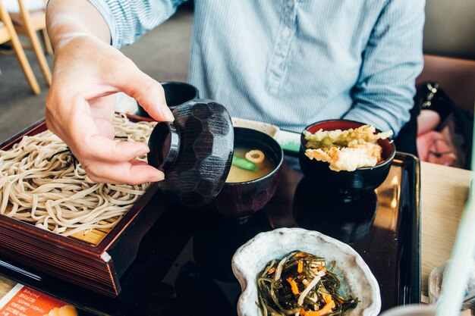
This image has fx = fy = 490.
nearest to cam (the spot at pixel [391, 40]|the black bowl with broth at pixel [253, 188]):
the black bowl with broth at pixel [253, 188]
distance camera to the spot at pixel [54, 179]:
49.6 centimetres
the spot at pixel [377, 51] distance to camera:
67.9 centimetres
